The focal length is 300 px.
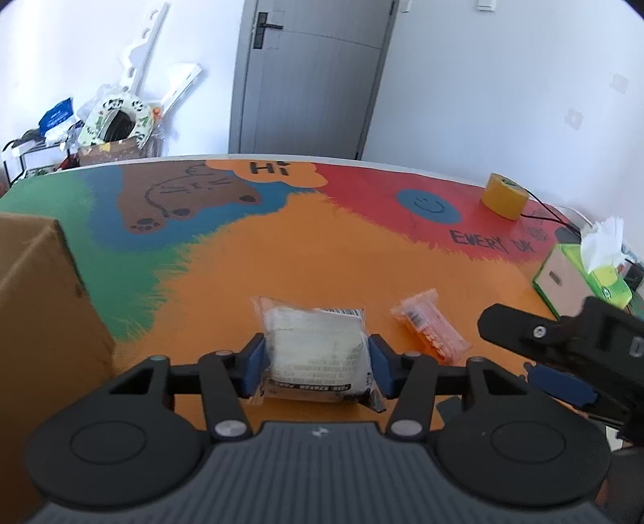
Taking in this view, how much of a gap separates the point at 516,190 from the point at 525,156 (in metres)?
0.47

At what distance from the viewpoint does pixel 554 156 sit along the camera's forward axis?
586mm

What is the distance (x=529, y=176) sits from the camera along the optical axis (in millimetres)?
683

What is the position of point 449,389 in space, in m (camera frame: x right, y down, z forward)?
(0.046, 0.042, 0.092)

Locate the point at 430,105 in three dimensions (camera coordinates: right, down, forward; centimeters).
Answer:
(48.4, -71.7, 110.1)

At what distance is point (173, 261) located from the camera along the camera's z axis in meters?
0.21

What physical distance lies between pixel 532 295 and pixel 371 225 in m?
0.19

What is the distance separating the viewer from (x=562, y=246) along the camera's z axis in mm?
231

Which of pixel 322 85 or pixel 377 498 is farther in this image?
pixel 322 85

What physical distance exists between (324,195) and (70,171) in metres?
0.37

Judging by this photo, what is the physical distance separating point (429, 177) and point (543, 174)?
1.624 feet

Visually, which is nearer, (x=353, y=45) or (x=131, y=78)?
(x=131, y=78)

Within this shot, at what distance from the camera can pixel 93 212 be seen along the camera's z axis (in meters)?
0.24

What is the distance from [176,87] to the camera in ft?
3.91

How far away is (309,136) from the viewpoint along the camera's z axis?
5.497 ft

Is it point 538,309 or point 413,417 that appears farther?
point 538,309

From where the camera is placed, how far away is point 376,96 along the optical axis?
154.6cm

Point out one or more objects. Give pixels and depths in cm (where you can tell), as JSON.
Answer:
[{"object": "cluttered rack", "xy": [108, 120], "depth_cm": 102.3}, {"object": "yellow tape roll", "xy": [504, 196], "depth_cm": 38.9}, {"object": "cardboard box", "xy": [40, 322]}, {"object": "small orange snack packet", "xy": [430, 329], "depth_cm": 17.8}]
